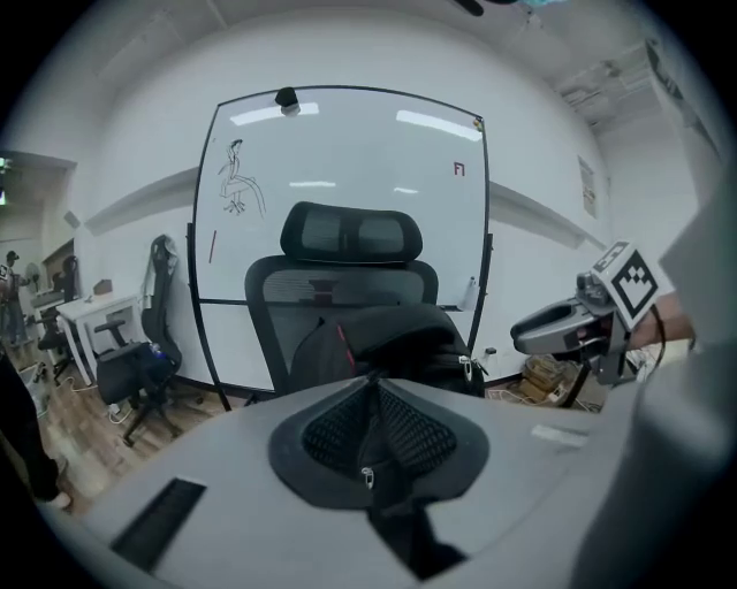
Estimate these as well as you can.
<question>How much farther from the camera is the spot at (264,243) than the spot at (357,260)? Measure in centimeters.</question>
<answer>9.0 centimeters.</answer>
<question>Estimate the camera's range to the spot at (372,184). Measure in centimeters.</question>
<answer>54.6 centimeters.</answer>
<question>What depth does the camera see the spot at (418,301) at? Measure in centimeters.</question>
<answer>54.0 centimeters.</answer>
<question>What's the camera's distance to the spot at (265,244)? Measure in centimeters.</question>
<answer>54.8 centimeters.</answer>
<question>Is the spot at (309,155) nearer to the camera than the spot at (465,385), or the other way round?</question>
<answer>The spot at (465,385).</answer>
